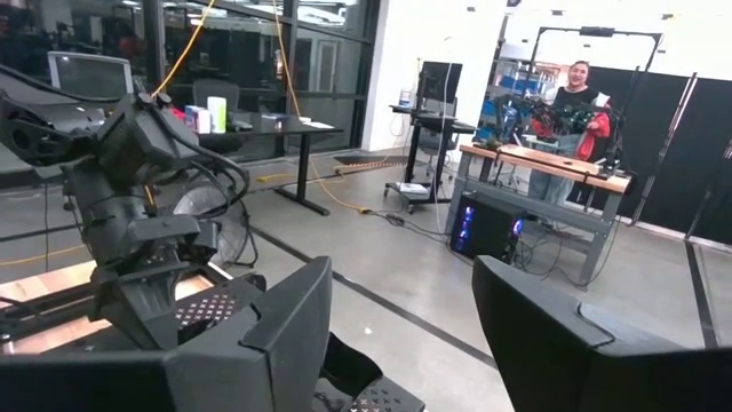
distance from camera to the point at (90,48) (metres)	3.26
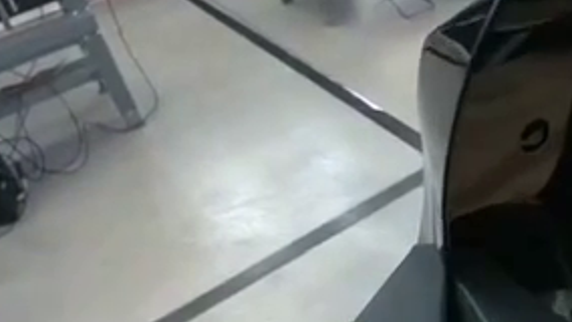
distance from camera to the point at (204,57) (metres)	3.55
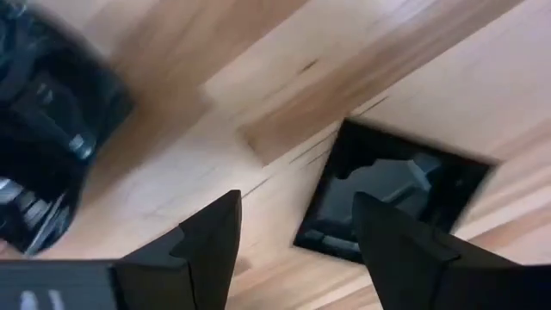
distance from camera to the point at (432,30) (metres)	0.10
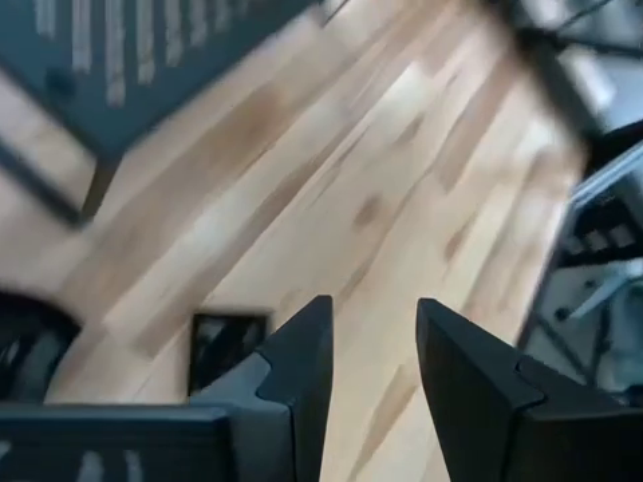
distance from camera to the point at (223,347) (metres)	0.32
